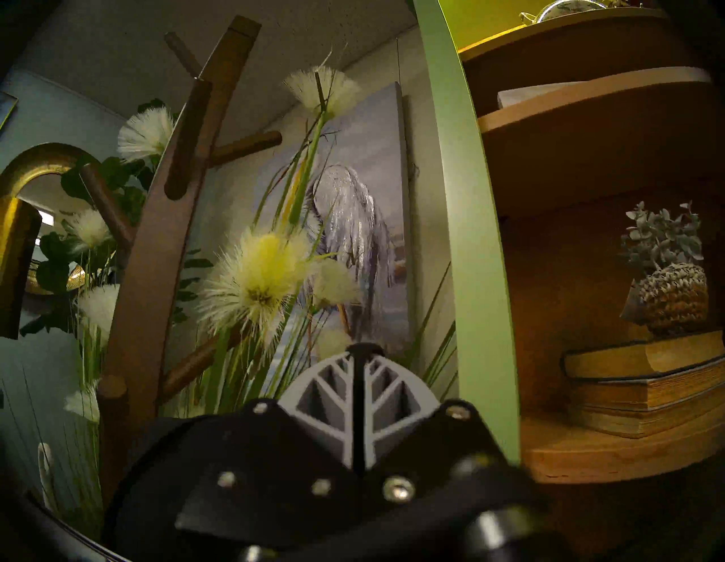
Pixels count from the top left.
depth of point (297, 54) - 1085 mm.
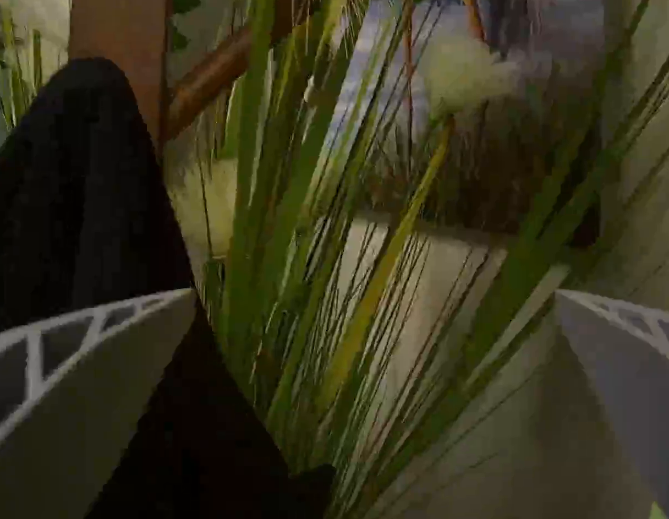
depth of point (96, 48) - 308 mm.
